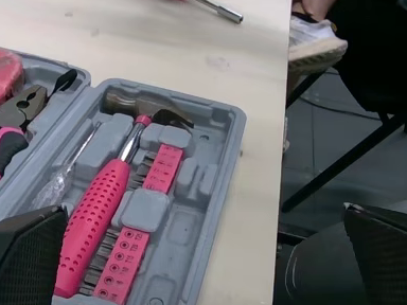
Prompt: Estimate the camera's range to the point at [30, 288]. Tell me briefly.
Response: Looks like 75mm.

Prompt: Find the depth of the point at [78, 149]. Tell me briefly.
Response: Depth: 273mm.

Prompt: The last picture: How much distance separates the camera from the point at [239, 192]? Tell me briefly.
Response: It's 279mm away.

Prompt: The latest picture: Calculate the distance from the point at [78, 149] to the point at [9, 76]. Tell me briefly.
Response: I'd say 95mm.

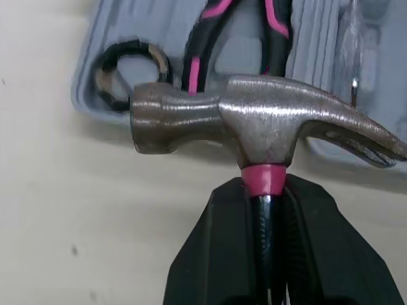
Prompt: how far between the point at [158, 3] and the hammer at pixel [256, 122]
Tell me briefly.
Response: Just about 151mm.

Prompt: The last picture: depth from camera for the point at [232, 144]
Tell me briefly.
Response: Looks like 92mm.

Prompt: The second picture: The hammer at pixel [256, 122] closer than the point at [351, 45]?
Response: yes

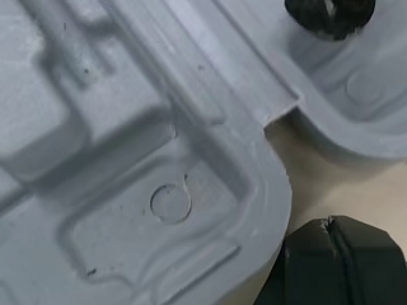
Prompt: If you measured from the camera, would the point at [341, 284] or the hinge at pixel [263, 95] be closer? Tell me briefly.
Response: That would be the point at [341, 284].

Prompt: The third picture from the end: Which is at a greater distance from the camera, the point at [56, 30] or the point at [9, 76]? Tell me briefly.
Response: I think the point at [56, 30].

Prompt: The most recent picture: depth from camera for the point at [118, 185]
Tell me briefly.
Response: Depth: 99mm.

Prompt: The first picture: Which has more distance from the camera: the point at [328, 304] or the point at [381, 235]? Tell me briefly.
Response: The point at [328, 304] is farther.

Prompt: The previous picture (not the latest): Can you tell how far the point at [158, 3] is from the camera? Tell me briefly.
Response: Its depth is about 212mm.

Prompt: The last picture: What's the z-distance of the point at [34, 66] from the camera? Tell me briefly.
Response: About 103mm from the camera.

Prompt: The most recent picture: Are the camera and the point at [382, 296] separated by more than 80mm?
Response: no

